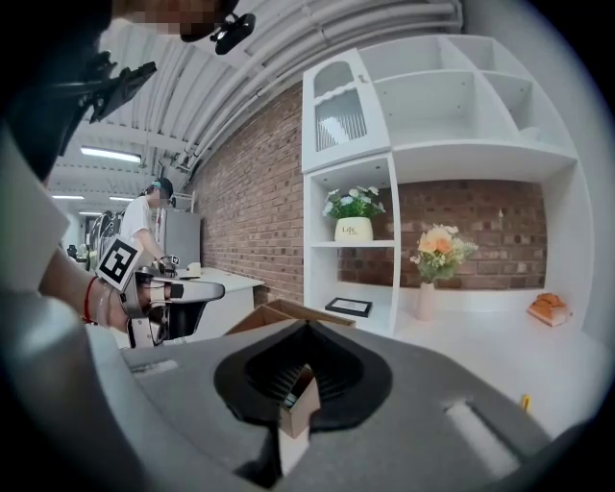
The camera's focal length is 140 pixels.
I'm checking: the surface at x=324, y=198 further than 30 centimetres from the camera? Reply YES or NO. -> YES
How far from the camera would you say the surface at x=291, y=185 is? -> Maybe 93.9 centimetres.
Report the depth value at the surface at x=282, y=314. -> Around 26.2 centimetres.
